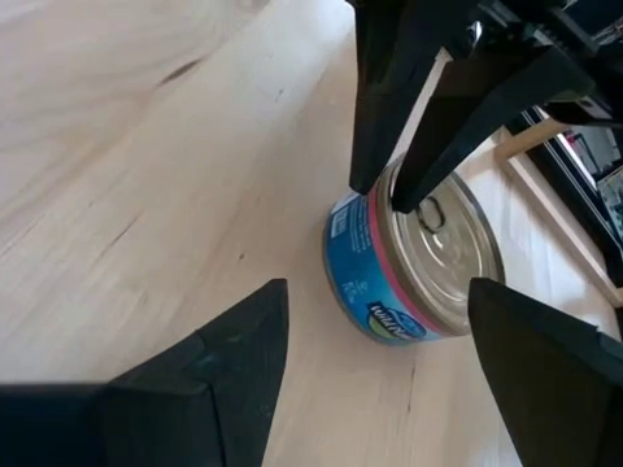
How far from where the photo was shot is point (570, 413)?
0.064 metres

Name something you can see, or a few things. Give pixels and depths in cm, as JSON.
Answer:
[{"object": "blue-labelled tin", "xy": [414, 270], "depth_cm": 15.9}]

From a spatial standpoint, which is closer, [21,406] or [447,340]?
[21,406]

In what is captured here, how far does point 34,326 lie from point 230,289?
2.34 inches

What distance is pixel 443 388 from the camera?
0.696 ft

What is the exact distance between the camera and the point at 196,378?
0.061 m

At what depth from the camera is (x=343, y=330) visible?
0.598ft

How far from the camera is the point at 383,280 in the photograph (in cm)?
16.4

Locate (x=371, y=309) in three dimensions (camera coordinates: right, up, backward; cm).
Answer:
(2.6, -3.2, -17.5)

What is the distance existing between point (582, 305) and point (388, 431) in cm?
31.2

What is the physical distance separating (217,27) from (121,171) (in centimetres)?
9.9

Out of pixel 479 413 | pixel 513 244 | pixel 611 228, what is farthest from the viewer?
pixel 611 228

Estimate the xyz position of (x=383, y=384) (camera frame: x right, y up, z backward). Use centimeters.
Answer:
(3.2, -6.8, -18.6)

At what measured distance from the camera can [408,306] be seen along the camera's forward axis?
163 millimetres

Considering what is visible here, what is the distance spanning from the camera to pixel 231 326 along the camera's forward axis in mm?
79

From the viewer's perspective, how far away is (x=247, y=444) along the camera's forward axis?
76 millimetres

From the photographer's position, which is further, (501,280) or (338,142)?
(338,142)

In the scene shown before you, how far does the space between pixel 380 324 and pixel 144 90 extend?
0.435 feet
